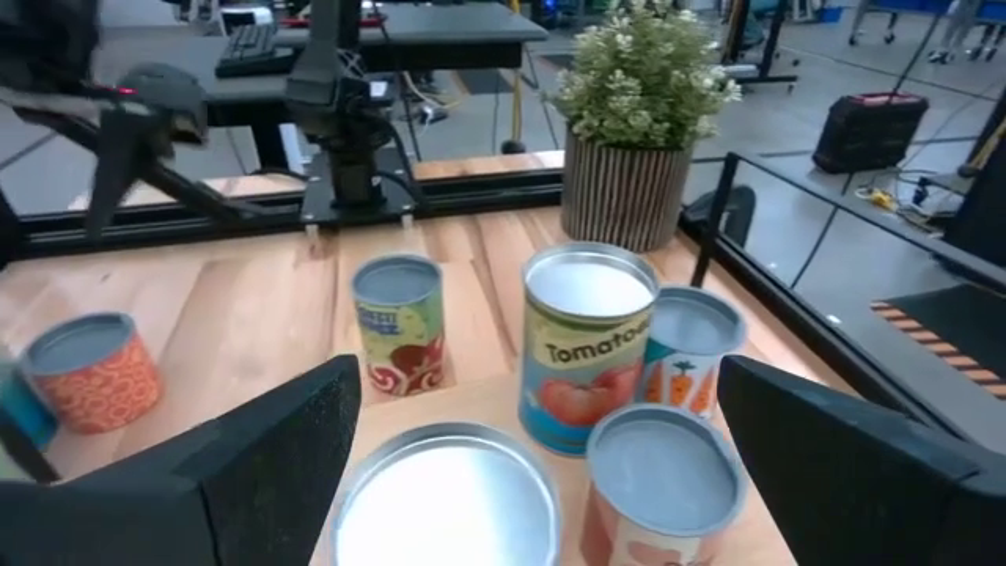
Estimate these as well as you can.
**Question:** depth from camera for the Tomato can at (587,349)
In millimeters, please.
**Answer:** From the viewpoint of this photo, the Tomato can at (587,349) is 237 mm away.

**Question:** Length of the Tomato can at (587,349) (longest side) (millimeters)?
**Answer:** The longest side of the Tomato can at (587,349) is approximately 108 mm.

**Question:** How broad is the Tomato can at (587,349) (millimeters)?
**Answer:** The real-world width of the Tomato can at (587,349) is close to 60 mm.

